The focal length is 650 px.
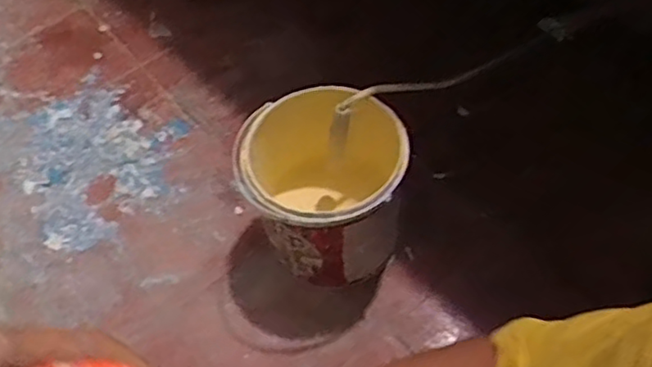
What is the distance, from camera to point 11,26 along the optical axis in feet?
3.615

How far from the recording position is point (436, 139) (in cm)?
103.0

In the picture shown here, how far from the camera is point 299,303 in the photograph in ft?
2.672

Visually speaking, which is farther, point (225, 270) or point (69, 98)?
point (69, 98)

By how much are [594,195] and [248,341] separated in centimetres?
50.8

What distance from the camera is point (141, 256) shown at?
856 millimetres

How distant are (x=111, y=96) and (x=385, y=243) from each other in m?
0.513

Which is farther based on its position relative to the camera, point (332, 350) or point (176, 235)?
point (176, 235)

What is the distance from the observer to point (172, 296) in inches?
32.72

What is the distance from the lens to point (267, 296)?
81.2cm

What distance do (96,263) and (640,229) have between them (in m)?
0.743

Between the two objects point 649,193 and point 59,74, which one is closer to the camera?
point 649,193

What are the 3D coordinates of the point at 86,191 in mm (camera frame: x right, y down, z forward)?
(-336, 11, 910)

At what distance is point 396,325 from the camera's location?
2.573 ft

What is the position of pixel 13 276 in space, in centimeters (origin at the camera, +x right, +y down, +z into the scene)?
(-40.7, 12.1, 84.6)

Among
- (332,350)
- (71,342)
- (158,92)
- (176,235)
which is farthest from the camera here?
(158,92)

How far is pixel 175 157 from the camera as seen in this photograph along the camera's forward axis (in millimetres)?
938

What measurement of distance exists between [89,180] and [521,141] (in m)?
0.652

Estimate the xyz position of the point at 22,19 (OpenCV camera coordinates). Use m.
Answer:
(-0.519, -0.281, 1.109)

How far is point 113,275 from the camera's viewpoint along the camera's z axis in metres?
0.844

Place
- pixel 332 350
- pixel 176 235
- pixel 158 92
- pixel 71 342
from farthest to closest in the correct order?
pixel 158 92 > pixel 176 235 > pixel 332 350 > pixel 71 342

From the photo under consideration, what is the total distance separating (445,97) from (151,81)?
1.490 ft

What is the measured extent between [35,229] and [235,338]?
12.81 inches
